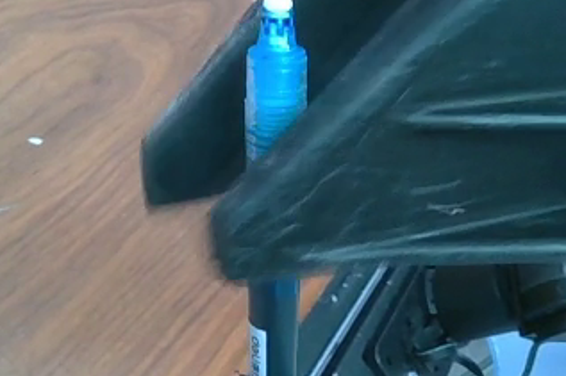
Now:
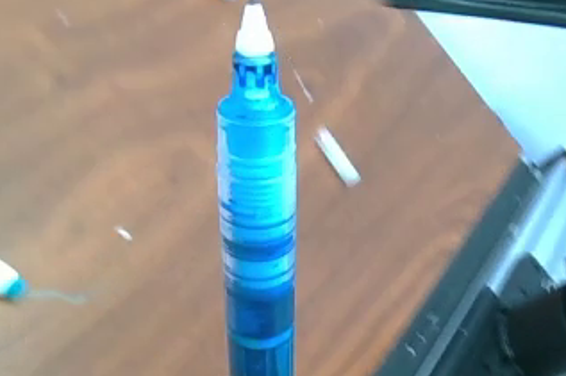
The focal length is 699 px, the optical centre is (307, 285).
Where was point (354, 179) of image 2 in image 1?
hidden
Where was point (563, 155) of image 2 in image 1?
hidden
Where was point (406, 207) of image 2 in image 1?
hidden
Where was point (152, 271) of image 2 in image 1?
[66, 191]
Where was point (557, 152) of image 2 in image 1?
hidden
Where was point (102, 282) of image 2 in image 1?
[4, 199]
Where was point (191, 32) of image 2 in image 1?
out of view
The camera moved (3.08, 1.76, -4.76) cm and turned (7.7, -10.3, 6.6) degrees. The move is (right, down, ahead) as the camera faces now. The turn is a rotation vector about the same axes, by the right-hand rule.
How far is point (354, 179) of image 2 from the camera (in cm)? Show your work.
In image 1: hidden, so can't triangulate
Depth ≈ 50.8 cm
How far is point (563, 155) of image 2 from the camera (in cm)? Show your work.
In image 1: hidden, so can't triangulate
Depth ≈ 74.3 cm
